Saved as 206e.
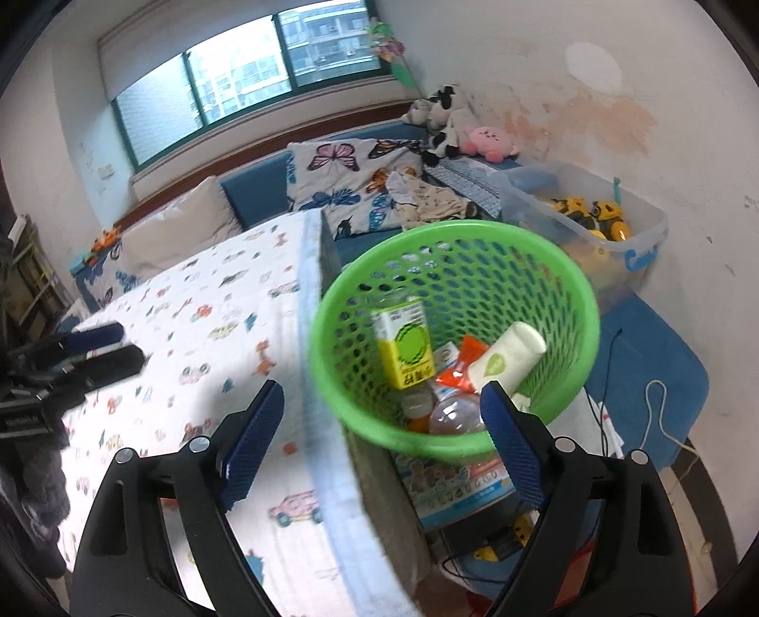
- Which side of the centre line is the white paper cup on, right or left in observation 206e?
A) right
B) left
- A)
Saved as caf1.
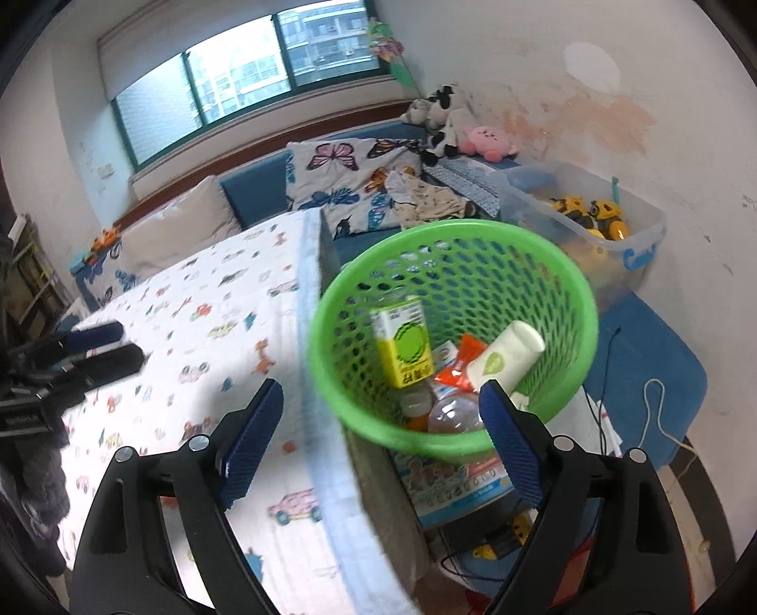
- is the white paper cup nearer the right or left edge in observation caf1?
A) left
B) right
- B)
